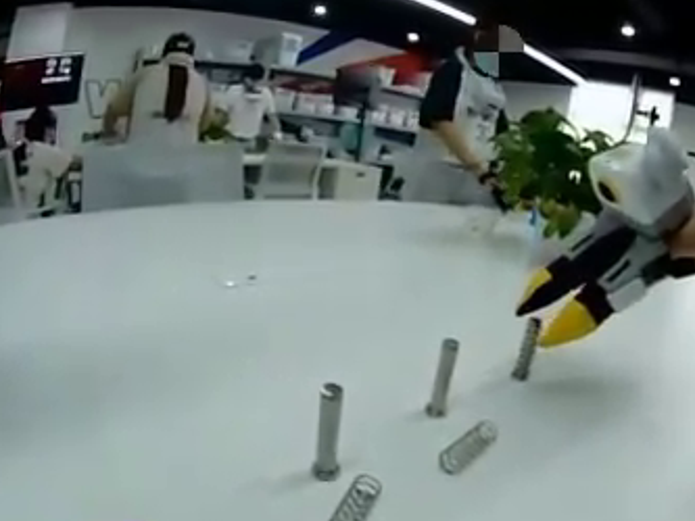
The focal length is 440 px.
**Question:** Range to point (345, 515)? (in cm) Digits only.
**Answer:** 19.1

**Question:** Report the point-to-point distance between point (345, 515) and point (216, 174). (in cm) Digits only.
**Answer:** 112.1

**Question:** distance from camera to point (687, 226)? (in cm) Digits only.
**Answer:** 27.9

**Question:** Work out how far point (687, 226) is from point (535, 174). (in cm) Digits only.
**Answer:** 59.4

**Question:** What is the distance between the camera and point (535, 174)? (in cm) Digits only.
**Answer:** 84.4

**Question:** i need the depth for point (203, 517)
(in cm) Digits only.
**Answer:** 18.8

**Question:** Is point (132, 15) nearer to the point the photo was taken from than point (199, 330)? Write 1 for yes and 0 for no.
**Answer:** 0

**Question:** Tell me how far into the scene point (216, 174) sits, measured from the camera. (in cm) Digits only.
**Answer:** 118.3

